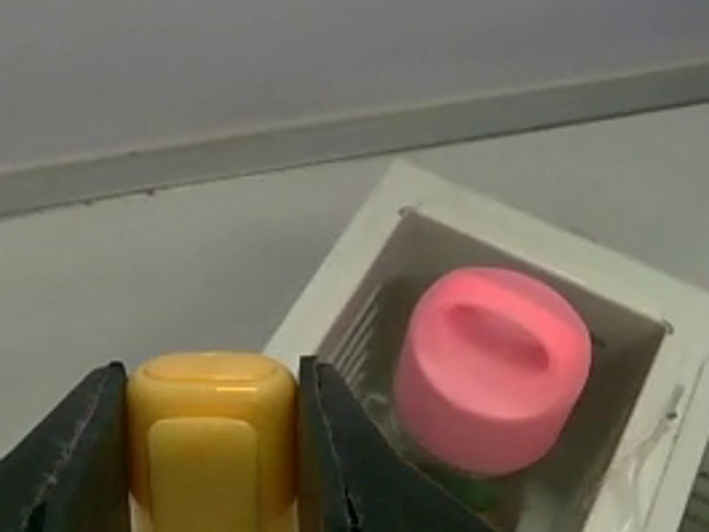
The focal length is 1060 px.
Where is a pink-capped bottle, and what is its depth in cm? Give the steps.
Position in the image: (493, 367)
Endpoints: (402, 348), (563, 427)
Span in pixels = √((563 - 402)² + (427 - 348)²) = 179 px
Real span ≈ 3.9 cm
Depth = focal length · real span / span in pixels = 1060 · 3.9 / 179 = 23.1 cm
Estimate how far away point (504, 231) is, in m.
0.281
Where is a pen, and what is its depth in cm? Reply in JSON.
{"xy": [207, 415], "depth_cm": 13.5}
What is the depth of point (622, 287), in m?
0.269
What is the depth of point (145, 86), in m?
0.461
